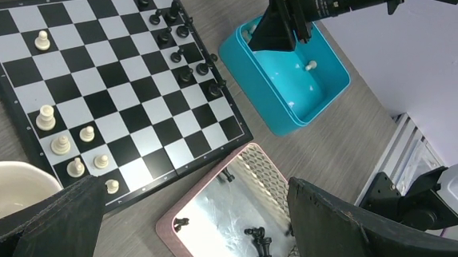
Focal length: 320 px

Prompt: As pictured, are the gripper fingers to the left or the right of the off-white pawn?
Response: right

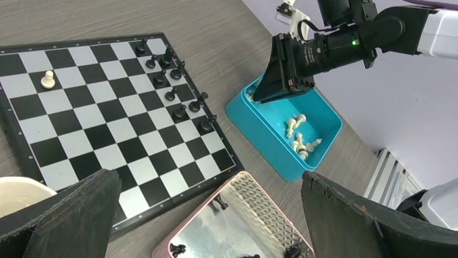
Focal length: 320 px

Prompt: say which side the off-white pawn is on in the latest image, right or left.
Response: left

